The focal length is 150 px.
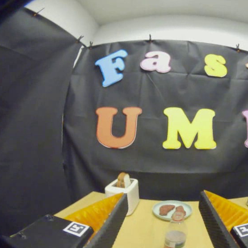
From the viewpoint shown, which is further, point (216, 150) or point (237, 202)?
point (216, 150)

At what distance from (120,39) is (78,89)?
72.8 cm

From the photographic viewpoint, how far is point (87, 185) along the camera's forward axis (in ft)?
3.112

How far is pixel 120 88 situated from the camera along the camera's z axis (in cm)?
104.3

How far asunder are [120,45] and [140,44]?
0.600ft

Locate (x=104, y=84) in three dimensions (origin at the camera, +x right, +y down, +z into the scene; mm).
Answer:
(-163, -346, 1085)

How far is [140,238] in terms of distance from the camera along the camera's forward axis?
1.209ft

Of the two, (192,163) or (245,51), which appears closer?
(192,163)

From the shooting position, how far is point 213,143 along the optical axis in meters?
0.785

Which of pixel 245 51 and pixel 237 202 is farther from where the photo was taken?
pixel 245 51

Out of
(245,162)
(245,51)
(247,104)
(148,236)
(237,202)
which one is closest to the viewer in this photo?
(148,236)

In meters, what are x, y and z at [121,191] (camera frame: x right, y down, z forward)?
(-0.025, 0.334, 0.582)

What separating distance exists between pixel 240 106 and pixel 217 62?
472 millimetres

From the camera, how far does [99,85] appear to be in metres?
1.101

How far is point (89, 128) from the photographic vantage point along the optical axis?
3.336 ft

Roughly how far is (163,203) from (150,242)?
0.345 metres

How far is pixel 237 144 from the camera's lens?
0.729 metres

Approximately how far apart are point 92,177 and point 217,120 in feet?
3.153

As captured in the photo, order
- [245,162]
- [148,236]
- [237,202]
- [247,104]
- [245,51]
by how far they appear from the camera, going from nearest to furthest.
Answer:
[148,236] < [237,202] < [245,162] < [247,104] < [245,51]

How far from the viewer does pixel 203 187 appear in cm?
73.1

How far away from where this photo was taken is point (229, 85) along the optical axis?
2.819 feet

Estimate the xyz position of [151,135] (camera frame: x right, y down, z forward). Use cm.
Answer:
(17.0, 8.2, 89.3)

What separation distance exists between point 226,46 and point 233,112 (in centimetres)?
80.6
